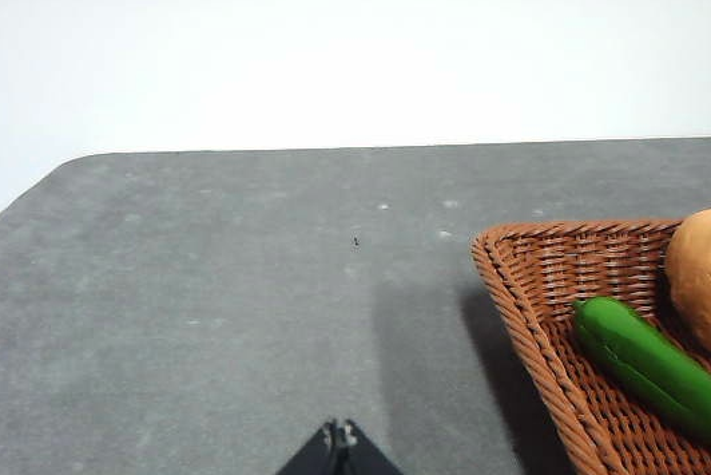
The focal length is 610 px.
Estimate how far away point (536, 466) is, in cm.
29.2
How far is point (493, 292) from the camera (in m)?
0.314
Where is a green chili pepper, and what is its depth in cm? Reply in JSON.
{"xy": [615, 336], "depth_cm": 31.8}
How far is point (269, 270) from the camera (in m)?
0.474
